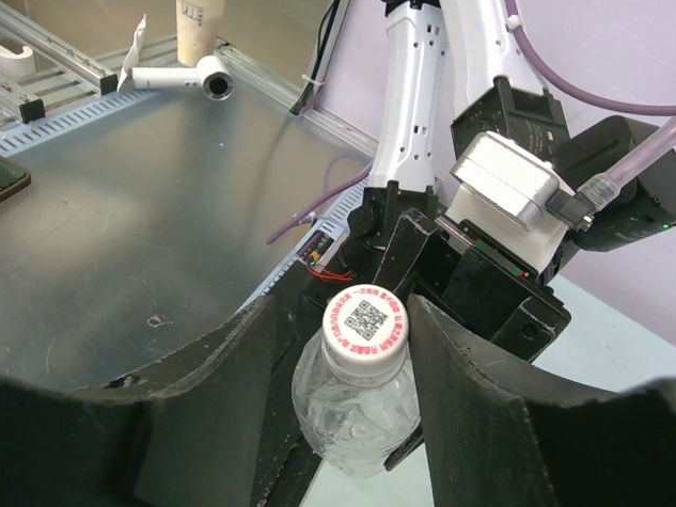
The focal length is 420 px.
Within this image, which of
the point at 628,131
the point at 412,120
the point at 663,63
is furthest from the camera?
the point at 663,63

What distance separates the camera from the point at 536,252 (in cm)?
20.7

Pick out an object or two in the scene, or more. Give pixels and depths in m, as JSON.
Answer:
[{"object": "metal bench", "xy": [125, 211], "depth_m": 0.506}, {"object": "white cap", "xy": [366, 325], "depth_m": 0.136}, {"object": "cup", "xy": [200, 30], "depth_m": 0.692}]

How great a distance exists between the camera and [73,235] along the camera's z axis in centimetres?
46.2

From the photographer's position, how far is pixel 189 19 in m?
0.68

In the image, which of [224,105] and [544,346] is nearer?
[544,346]

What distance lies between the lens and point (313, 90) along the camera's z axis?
77.5 centimetres

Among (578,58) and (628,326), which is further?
(628,326)

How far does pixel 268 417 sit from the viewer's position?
1.339 ft

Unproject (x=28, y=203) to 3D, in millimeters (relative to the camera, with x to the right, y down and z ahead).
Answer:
(-348, -56, 469)

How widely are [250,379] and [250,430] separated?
13 millimetres

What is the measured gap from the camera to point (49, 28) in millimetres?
693

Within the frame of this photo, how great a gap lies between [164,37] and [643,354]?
3.347 feet

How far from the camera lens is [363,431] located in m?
0.17

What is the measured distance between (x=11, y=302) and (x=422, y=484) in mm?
439

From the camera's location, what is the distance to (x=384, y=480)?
16.07 inches

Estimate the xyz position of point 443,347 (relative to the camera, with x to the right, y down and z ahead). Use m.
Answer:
(0.025, 0.022, 0.097)

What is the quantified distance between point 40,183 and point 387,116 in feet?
1.35
